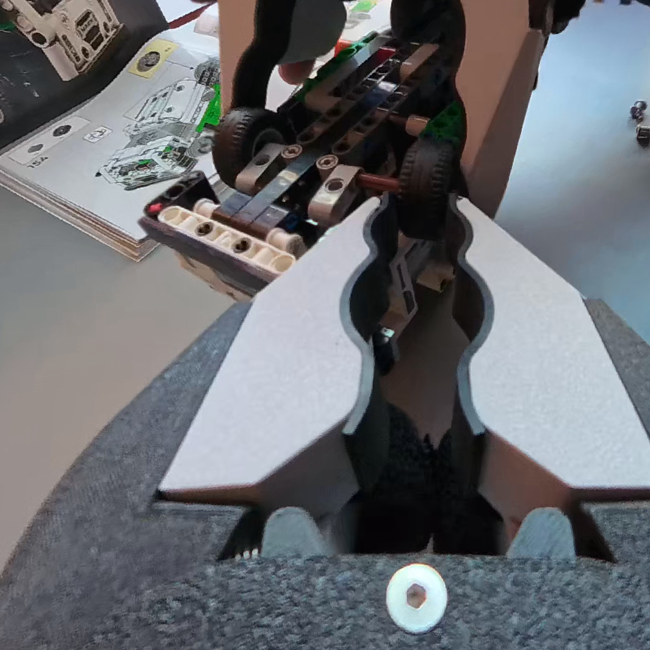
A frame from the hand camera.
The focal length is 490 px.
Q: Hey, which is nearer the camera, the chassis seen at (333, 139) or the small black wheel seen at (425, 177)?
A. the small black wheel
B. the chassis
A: A.
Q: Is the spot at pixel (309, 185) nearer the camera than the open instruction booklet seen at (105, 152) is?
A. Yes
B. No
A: A.
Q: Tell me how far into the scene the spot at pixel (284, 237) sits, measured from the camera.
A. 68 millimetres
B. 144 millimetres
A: B.
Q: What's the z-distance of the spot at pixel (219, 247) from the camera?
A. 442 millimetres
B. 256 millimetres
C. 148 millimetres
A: C.
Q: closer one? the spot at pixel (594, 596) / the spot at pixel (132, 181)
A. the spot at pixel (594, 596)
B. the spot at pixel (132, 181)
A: A.
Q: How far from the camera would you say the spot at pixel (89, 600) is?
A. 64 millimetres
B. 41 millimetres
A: A.
